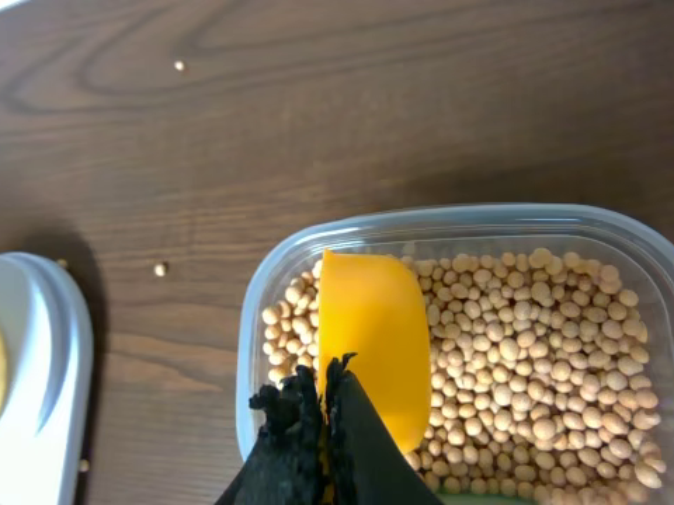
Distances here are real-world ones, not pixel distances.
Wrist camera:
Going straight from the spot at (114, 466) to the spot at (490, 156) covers 28.9 cm.
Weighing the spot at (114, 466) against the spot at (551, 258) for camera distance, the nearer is the spot at (551, 258).
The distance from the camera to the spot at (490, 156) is 24.4 cm.
